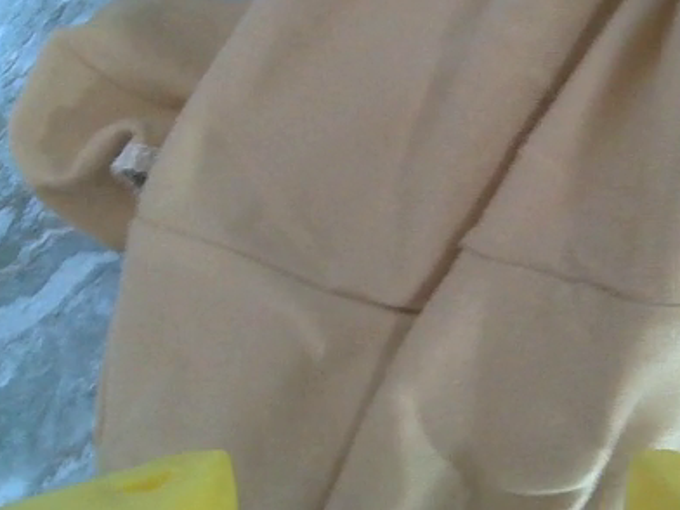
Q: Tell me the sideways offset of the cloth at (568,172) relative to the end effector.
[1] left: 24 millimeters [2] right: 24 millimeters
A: 2
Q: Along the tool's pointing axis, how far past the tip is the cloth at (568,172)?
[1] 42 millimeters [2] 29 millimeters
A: 1
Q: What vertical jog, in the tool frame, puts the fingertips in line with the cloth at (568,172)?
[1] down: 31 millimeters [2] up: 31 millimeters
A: 2
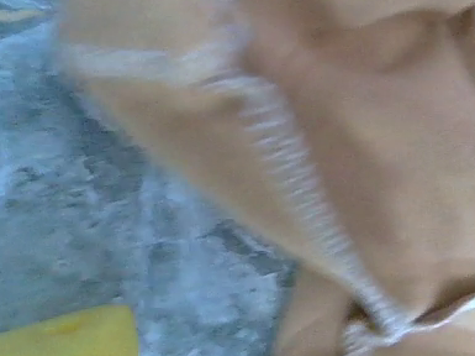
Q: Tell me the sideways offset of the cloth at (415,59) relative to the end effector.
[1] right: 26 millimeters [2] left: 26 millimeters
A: 1
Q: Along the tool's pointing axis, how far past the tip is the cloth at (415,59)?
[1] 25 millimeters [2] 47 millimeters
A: 2
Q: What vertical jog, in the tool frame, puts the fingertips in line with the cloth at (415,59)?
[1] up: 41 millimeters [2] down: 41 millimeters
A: 1
